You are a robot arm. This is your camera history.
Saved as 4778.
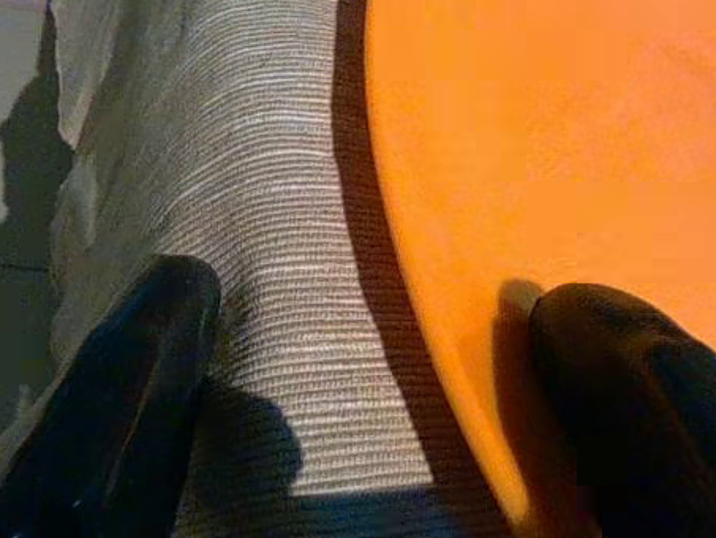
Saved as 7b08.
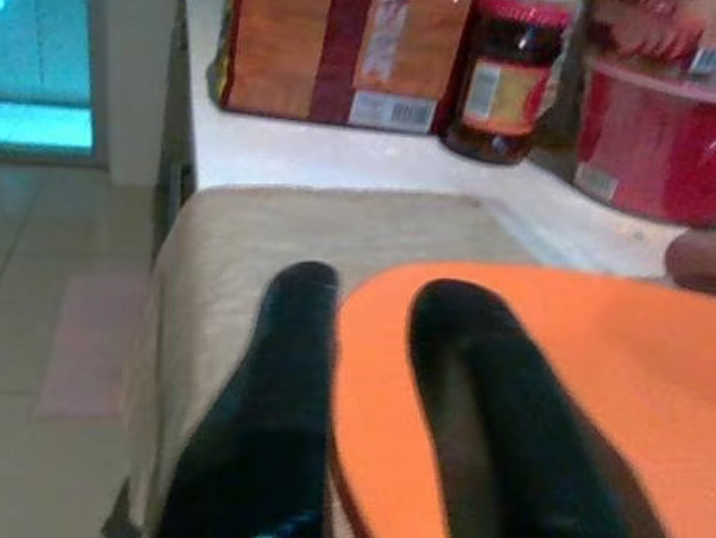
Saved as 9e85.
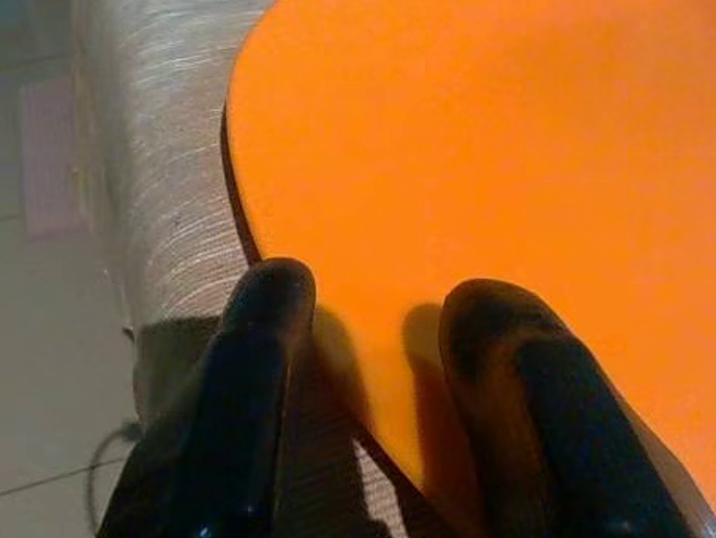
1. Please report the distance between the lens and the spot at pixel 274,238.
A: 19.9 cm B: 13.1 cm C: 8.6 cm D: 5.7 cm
B
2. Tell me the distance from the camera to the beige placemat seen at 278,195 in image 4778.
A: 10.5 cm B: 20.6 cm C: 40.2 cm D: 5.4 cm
A
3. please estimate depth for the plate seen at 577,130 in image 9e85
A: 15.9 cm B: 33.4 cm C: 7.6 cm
A
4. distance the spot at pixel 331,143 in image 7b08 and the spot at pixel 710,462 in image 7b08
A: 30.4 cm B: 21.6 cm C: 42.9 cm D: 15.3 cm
A
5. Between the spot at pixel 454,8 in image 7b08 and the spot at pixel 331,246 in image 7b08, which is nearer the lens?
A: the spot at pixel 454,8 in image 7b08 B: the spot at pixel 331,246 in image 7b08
B
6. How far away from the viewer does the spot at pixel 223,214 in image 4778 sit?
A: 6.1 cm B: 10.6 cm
B
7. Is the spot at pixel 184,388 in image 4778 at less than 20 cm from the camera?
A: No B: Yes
B
